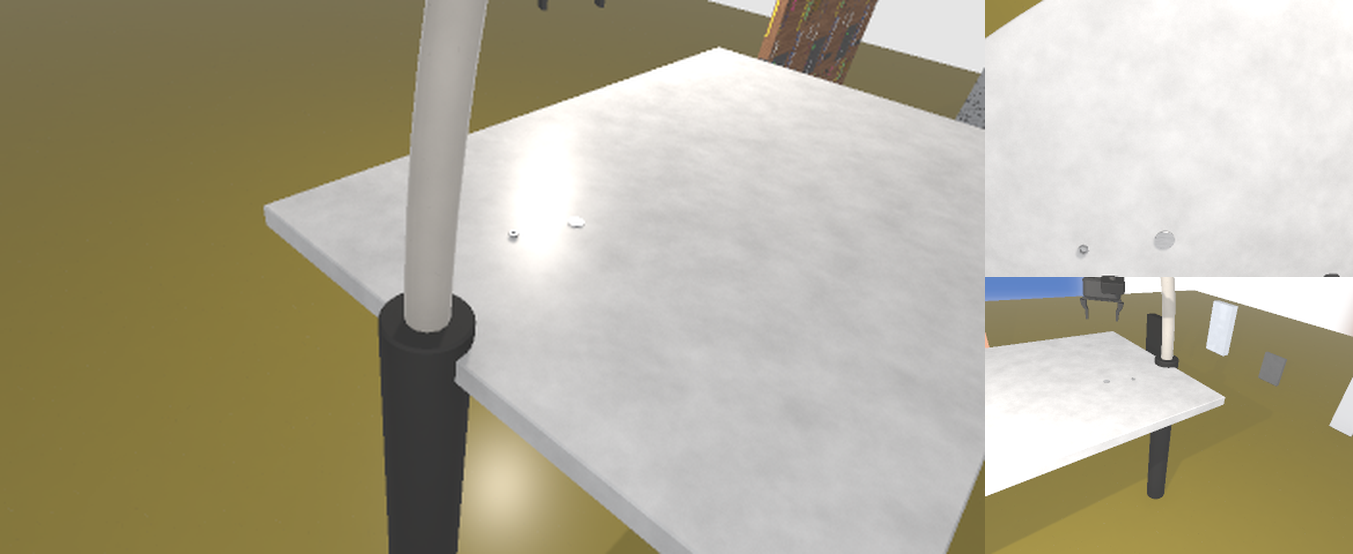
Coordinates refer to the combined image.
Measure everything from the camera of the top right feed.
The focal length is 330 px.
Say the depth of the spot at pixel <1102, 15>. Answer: 28.0 centimetres
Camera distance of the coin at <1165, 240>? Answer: 32.9 centimetres
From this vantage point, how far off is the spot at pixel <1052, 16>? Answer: 27.6 centimetres
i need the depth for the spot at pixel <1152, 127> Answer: 30.6 centimetres
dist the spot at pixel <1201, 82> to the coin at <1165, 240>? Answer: 16.1 centimetres
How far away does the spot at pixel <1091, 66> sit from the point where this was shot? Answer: 28.9 centimetres
